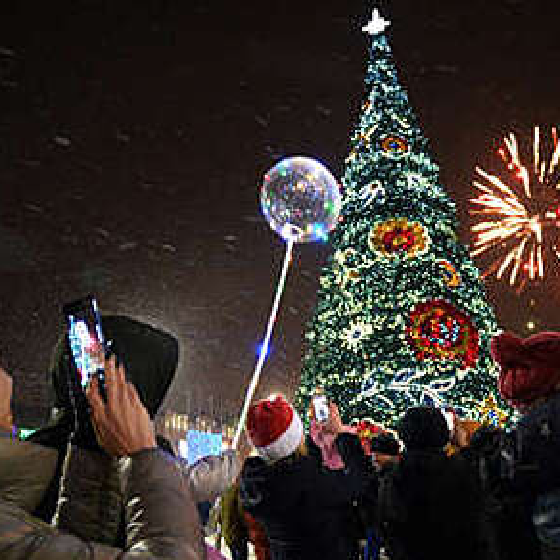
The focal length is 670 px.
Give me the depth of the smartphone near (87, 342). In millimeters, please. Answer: 1067
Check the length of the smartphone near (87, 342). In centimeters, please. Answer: 15.4
